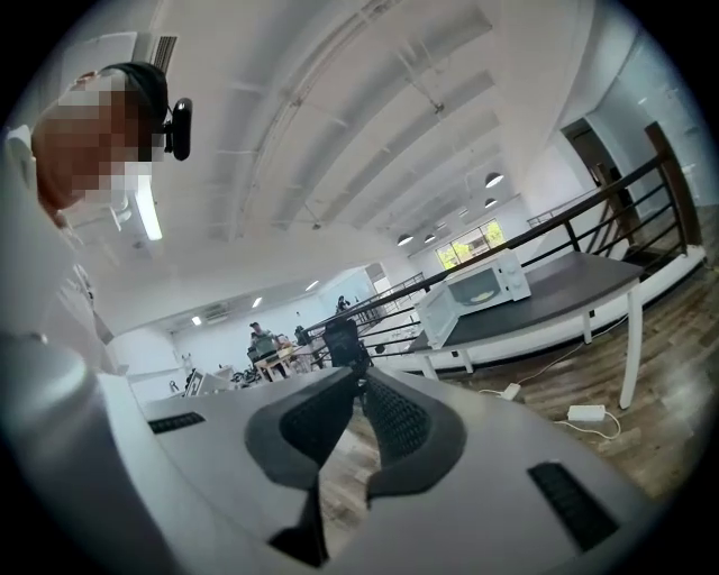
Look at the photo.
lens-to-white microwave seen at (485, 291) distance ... 0.97 m
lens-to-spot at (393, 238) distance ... 7.18 m
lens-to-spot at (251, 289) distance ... 3.23 m
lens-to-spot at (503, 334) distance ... 0.59 m
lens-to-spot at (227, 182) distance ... 2.02 m
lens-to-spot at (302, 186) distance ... 3.21 m
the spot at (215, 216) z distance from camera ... 2.47 m
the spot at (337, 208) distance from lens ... 4.63 m
